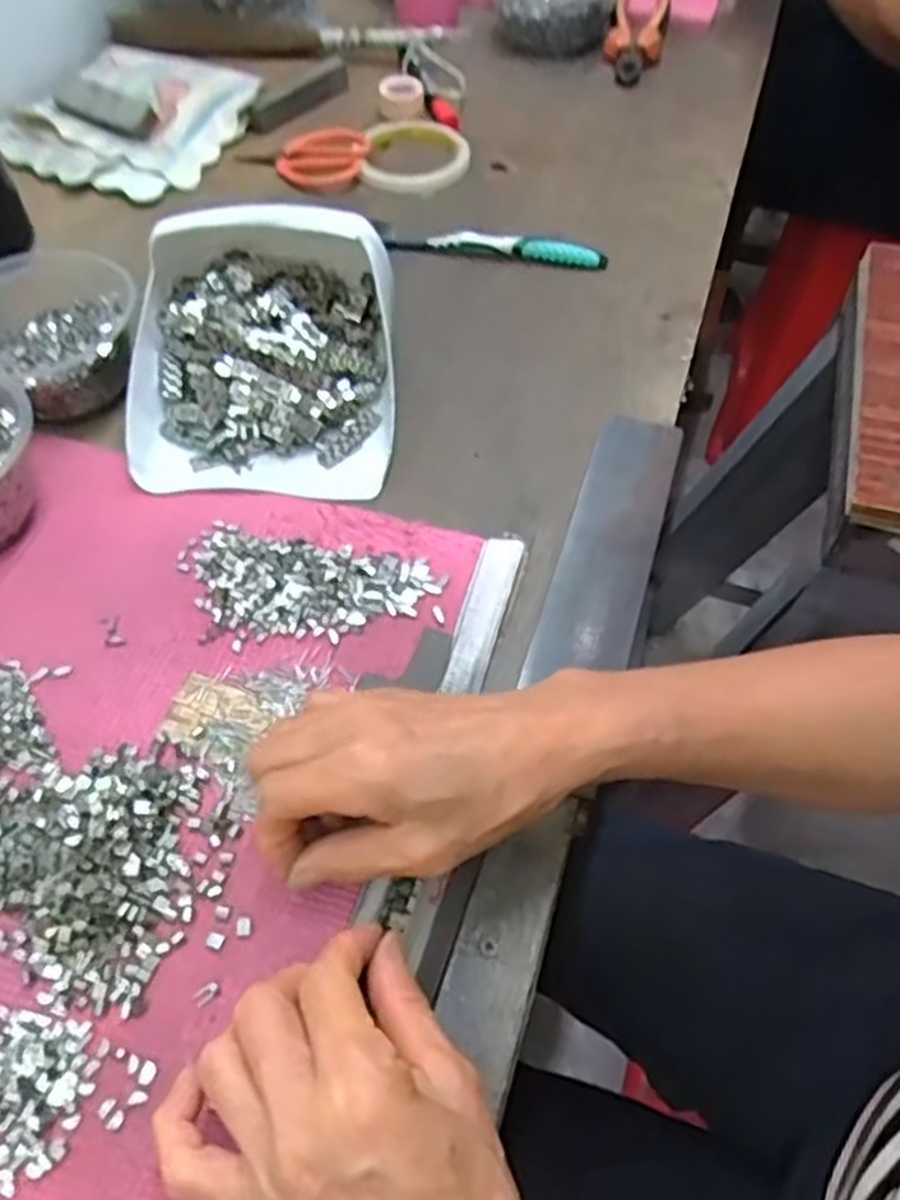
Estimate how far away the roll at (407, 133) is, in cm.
71.5
